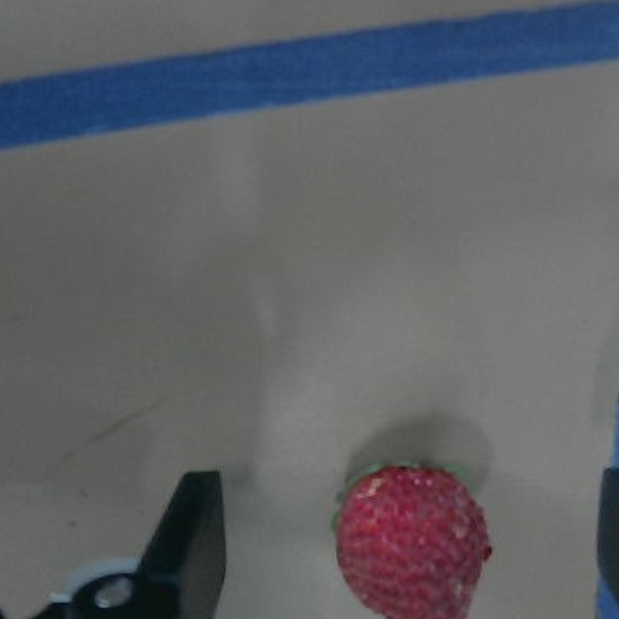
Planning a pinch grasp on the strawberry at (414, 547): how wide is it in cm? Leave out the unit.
2.9
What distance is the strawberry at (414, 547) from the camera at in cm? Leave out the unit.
14.3
